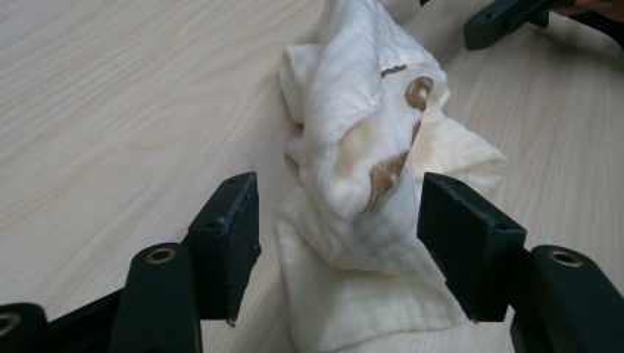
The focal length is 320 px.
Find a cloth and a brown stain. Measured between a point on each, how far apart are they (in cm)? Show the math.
Cloth: at (362, 78), depth ~ 9.7 cm
Brown stain: at (386, 169), depth ~ 10.2 cm
Gap across the image ~ 2.9 cm
Depth gap = 10.2 - 9.7 = 0.5 cm
Distance = sqrt(gap across the image**2 + depth gap**2) = sqrt(2.9**2 + 0.5**2) = 2.9 cm
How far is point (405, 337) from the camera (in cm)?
13.5
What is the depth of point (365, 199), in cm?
10.9
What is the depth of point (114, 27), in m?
0.199
